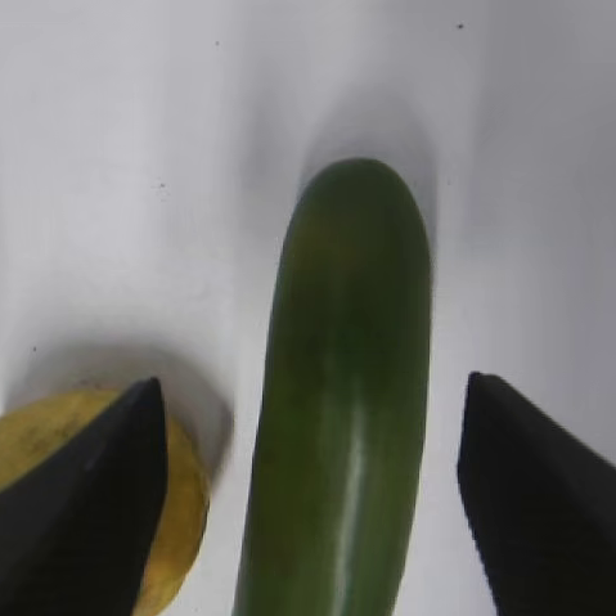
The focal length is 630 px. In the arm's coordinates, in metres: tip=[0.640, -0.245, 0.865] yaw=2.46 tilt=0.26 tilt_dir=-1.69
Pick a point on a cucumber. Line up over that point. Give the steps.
Cucumber: at (338, 443)
Going straight down, the gripper lands at: (325, 371)
Gap right in the image ≈ 0.003 m
Gap up in the image ≈ -0.017 m
Image right, in the arm's axes = (cos(yaw), sin(yaw)) = (cos(2.46), sin(2.46)) = (-0.777, 0.630)
Image up, in the arm's axes = (-sin(yaw), cos(yaw)) = (-0.630, -0.777)
Move = gap right × image right + gap up × image up = 0.003 × (-0.777, 0.630) + (-0.017) × (-0.630, -0.777) = (0.008, 0.015) m
Target = tip + move = (0.640, -0.245) + (0.008, 0.015) = (0.648, -0.230) m
Length of the move = √(0.008² + 0.015²) = 0.017 m
Lined up already (within 0.02 m)? 0.017 < 0.02, so yes
